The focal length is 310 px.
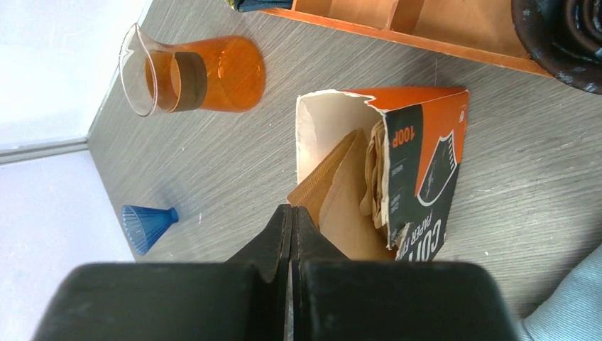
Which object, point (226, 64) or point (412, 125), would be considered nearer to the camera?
point (412, 125)

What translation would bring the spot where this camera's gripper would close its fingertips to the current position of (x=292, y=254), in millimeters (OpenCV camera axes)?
(2, 4, -63)

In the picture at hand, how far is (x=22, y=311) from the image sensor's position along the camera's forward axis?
0.70 m

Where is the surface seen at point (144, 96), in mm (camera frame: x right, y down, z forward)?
(-158, -80, 315)

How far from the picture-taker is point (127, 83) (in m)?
0.31

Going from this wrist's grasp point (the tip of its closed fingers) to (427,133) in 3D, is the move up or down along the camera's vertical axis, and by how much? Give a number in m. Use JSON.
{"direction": "up", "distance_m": 0.041}

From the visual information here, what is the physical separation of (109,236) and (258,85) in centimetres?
75.8

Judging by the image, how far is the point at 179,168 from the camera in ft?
1.77

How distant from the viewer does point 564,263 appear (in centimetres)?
21.6

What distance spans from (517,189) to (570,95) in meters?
0.07

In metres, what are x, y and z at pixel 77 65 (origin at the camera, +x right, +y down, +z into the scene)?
(-0.423, -0.209, 0.583)

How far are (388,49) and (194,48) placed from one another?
0.609ft

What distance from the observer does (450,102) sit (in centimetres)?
19.5

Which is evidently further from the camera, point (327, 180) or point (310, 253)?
point (327, 180)

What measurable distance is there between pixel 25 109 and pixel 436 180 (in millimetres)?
817

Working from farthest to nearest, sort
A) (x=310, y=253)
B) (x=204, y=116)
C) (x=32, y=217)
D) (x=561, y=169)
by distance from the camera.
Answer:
(x=32, y=217), (x=204, y=116), (x=561, y=169), (x=310, y=253)

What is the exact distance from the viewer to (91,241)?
830mm

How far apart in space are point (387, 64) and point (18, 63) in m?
0.62

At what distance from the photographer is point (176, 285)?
3.2cm

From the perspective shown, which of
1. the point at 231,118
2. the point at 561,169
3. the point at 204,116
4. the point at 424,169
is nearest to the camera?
the point at 424,169

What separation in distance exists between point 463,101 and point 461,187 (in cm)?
7.2

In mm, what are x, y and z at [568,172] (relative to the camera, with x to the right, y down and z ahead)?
(181, -1, 202)

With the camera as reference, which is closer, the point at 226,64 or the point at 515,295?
the point at 515,295

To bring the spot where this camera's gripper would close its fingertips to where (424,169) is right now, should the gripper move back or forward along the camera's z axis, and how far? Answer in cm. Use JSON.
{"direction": "forward", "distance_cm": 3.2}

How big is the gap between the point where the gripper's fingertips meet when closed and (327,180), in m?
0.03

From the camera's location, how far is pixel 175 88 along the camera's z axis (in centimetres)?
28.7

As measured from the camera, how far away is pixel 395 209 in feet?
0.52
